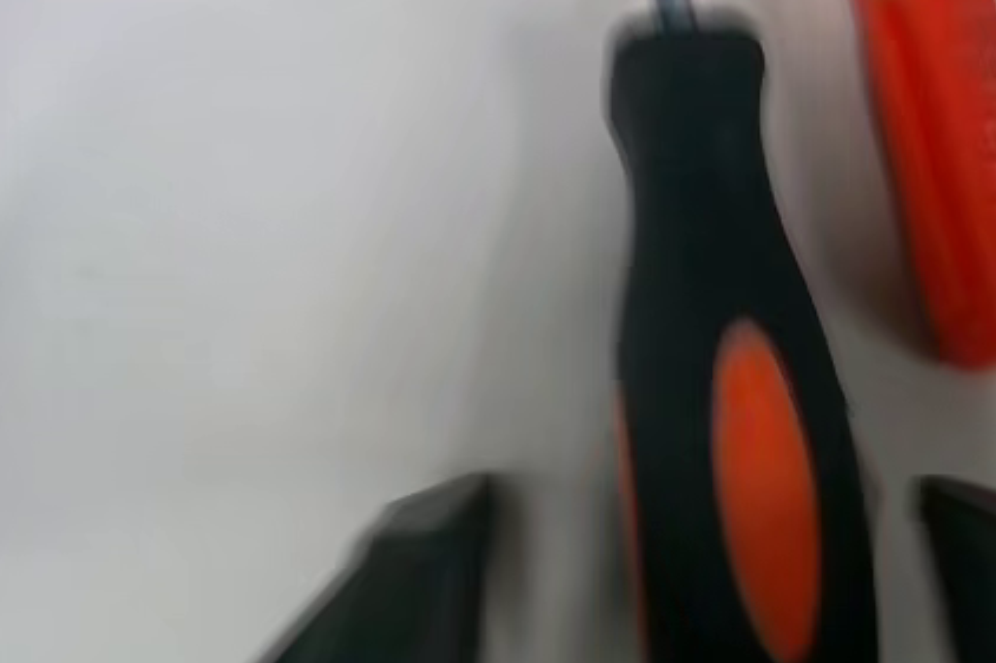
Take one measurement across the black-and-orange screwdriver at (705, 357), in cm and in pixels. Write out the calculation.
True size: about 2.2 cm
Endpoints: (616, 369), (827, 342)
Size in the image = sqrt((827 - 616)^2 + (369 - 342)^2) = 213 px
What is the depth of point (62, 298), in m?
0.117
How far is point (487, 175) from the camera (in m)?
0.119
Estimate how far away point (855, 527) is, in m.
0.090
